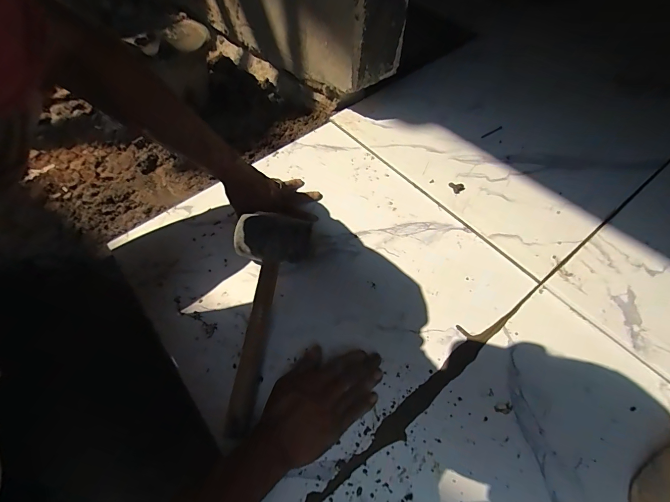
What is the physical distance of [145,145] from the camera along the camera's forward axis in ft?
2.460

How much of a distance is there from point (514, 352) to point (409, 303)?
148 millimetres

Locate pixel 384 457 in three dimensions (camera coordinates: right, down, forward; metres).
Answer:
(0.057, 0.237, 0.401)

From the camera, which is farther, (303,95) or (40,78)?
(303,95)

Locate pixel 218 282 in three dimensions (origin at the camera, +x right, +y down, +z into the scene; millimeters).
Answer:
(-177, 48, 531)

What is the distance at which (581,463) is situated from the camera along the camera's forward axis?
0.388 m

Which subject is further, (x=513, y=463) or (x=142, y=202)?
(x=142, y=202)

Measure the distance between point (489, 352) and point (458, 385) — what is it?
6.4cm

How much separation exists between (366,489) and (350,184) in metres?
0.457

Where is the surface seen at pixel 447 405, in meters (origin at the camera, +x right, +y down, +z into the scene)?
(0.138, 0.190, 0.428)

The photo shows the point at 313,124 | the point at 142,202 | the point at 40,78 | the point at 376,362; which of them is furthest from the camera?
the point at 313,124

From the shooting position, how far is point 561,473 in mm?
384

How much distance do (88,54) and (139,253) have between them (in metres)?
0.319

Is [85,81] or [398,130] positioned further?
[398,130]

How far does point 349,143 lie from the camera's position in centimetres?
68.9

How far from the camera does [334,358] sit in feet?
1.482

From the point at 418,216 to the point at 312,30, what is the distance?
0.385 meters

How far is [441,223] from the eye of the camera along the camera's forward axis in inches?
22.74

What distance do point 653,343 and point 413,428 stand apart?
1.089 ft

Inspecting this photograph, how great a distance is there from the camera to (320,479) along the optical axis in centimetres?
39.1

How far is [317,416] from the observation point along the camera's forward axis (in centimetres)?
39.2

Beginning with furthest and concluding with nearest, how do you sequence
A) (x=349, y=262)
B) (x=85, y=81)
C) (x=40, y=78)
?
(x=349, y=262) > (x=85, y=81) > (x=40, y=78)

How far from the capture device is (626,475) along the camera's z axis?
38.2 cm
